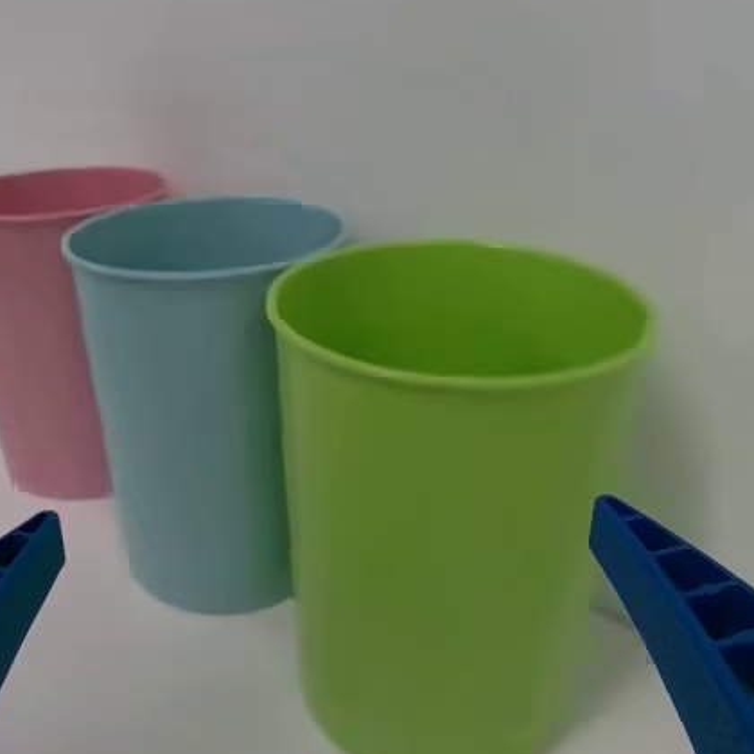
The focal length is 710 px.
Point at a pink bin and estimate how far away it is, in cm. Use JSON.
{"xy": [35, 338], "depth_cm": 48.1}
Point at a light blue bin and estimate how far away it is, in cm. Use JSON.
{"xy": [196, 410], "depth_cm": 37.1}
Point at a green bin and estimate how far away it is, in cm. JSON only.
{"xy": [458, 517], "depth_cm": 26.5}
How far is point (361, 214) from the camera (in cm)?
45.2
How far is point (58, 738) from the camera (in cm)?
35.7
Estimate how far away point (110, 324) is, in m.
0.367
